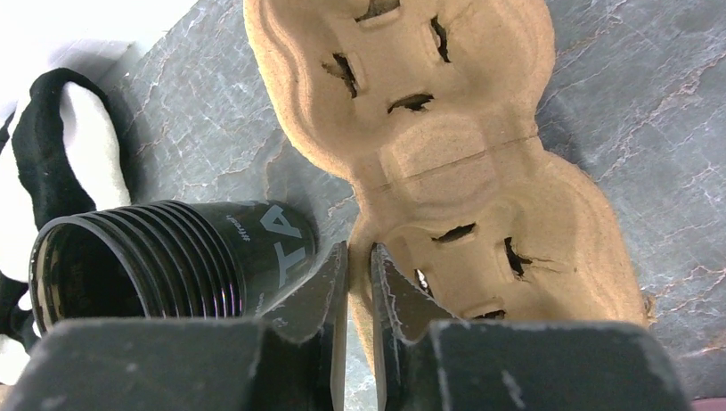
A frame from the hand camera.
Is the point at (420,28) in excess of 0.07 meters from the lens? Yes.
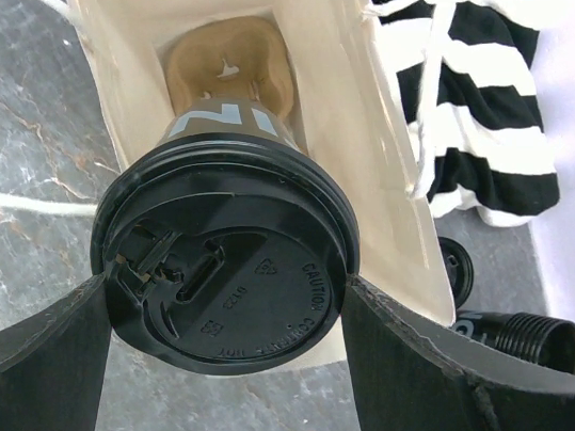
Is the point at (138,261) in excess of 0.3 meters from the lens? No.
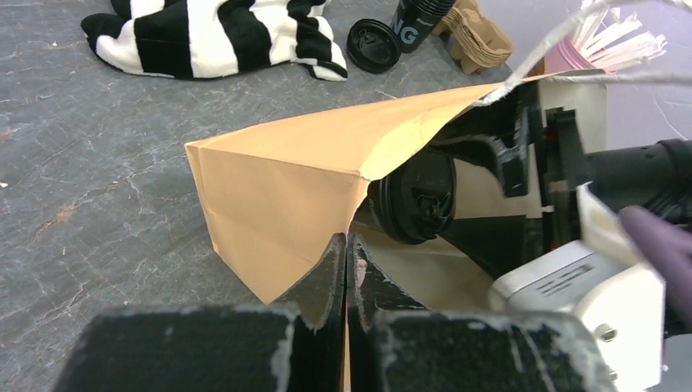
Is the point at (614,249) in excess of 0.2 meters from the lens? No.
